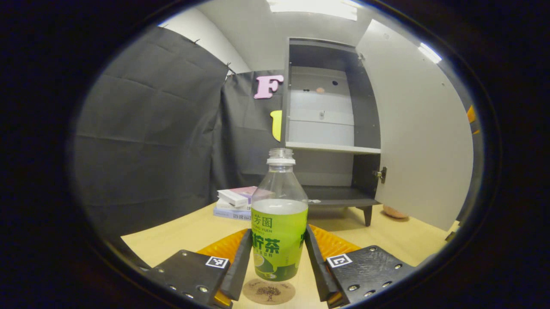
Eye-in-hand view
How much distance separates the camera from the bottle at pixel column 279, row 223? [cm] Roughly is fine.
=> 10
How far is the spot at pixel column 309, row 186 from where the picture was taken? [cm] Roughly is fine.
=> 64
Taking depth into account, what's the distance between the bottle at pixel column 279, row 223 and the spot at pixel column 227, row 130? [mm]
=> 1153
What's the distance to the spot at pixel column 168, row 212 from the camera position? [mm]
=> 647
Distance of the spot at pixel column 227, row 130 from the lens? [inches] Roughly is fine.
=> 45
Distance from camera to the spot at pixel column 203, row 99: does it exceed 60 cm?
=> yes
